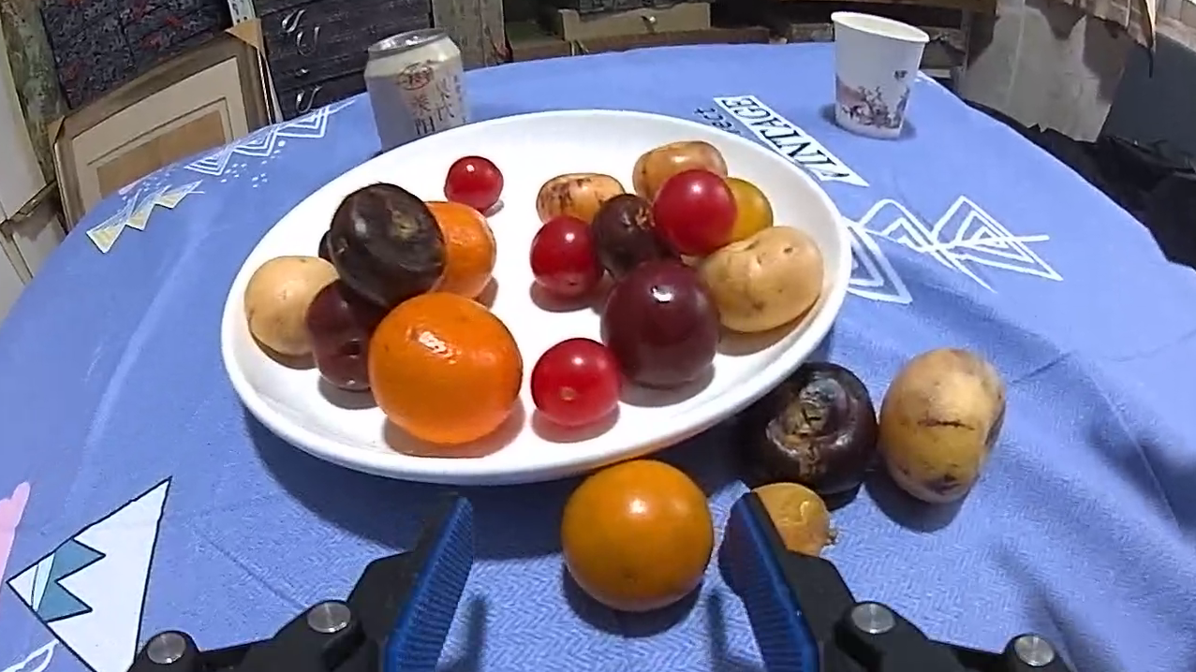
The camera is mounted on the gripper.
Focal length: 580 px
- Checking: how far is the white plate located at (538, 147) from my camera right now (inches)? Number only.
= 12.4
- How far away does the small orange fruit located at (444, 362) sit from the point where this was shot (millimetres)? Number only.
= 152
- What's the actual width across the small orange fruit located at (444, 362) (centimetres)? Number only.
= 4.5
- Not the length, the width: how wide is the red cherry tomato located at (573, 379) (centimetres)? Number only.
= 2.6
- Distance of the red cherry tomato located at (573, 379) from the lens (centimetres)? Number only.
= 16.4
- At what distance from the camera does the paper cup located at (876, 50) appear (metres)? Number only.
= 0.320
